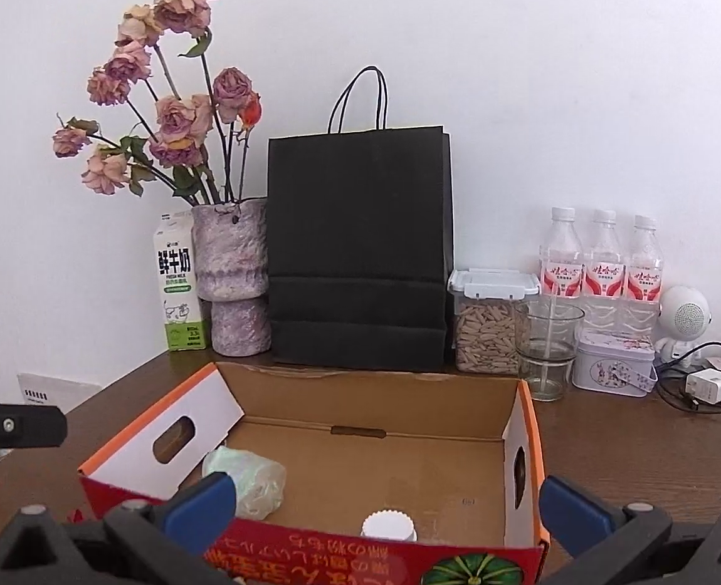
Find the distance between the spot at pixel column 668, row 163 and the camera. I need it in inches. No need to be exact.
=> 22 in
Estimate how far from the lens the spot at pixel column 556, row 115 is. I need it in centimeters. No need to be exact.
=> 61 cm
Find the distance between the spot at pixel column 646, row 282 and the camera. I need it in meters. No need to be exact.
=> 0.57 m
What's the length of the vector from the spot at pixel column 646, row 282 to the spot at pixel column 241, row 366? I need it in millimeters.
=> 548 mm
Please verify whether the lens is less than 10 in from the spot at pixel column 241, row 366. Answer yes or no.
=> no
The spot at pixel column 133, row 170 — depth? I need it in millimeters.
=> 641 mm
